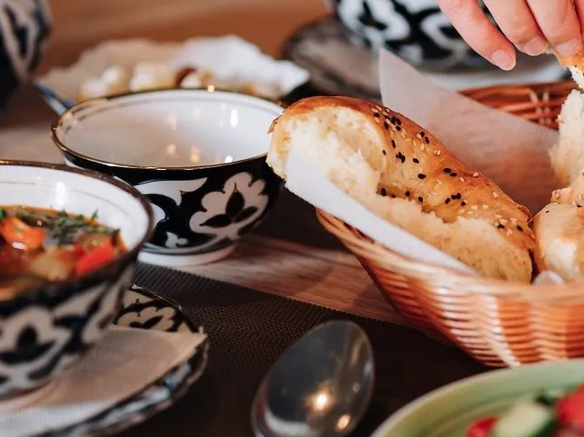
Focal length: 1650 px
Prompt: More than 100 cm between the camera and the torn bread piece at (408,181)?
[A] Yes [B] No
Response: B

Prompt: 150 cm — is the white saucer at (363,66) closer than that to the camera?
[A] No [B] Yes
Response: B

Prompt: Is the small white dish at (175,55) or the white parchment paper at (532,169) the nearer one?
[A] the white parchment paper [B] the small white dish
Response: A

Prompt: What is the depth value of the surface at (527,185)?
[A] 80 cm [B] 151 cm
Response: A

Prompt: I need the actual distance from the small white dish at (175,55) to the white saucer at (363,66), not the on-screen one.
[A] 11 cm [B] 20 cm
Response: A

